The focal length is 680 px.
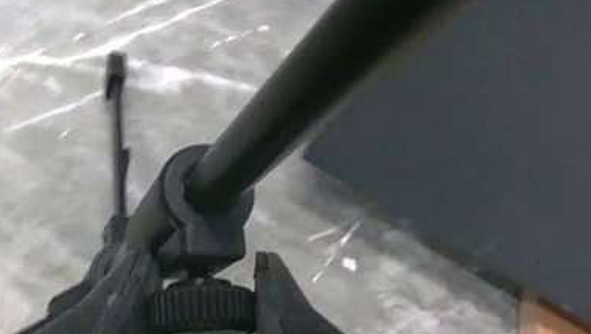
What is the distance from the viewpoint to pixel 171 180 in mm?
124

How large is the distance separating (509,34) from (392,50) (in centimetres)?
19.1

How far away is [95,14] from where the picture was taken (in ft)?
1.029

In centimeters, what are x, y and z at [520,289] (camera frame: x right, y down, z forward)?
(11.2, 6.2, 35.2)

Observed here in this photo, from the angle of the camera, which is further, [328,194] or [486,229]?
[328,194]

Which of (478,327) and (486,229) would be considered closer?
(486,229)

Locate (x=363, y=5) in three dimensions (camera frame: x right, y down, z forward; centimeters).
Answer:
(0.7, -1.7, 7.2)

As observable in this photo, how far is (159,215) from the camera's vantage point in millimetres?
126

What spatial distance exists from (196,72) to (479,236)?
0.493ft

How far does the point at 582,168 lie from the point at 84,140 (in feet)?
0.674

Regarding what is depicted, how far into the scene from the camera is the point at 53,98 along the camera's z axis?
28.9cm

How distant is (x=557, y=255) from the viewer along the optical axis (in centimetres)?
30.3

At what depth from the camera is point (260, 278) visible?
0.122 meters

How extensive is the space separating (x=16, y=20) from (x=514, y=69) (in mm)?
212

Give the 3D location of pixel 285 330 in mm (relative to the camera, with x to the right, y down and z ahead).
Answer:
(-2, 23, 94)

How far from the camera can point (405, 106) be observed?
27.1 centimetres

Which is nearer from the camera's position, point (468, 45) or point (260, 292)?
point (260, 292)

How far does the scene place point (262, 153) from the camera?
0.336 feet

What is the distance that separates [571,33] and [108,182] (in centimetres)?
18.9

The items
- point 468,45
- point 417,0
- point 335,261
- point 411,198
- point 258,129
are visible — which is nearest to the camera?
point 417,0

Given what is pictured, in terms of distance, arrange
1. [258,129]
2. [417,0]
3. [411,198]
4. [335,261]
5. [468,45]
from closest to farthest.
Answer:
[417,0] → [258,129] → [468,45] → [411,198] → [335,261]

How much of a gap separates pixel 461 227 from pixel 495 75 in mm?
73

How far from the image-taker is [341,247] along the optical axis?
12.61 inches
